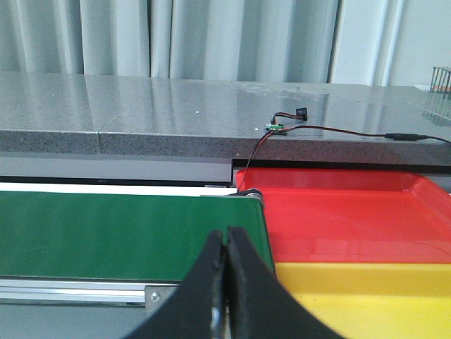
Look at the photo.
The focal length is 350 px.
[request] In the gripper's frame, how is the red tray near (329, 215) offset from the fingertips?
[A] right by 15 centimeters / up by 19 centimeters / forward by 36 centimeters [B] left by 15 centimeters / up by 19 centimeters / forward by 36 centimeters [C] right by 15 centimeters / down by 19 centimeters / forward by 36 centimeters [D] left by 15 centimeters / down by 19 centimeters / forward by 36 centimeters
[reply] C
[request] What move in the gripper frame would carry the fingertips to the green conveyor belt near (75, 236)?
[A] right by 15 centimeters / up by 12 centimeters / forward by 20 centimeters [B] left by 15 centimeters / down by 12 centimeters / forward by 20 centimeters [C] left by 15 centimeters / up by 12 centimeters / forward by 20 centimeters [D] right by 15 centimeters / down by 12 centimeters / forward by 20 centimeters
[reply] B
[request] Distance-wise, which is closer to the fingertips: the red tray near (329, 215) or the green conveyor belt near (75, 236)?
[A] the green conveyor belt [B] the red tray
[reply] A
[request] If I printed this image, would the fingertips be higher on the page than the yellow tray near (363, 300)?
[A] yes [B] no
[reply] A
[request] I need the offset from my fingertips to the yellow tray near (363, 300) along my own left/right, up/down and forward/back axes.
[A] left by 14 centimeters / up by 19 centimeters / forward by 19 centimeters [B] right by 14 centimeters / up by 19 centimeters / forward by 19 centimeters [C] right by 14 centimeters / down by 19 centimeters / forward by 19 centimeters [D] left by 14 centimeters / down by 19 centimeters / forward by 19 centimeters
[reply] C
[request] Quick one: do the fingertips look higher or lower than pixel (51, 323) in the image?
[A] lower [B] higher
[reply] B
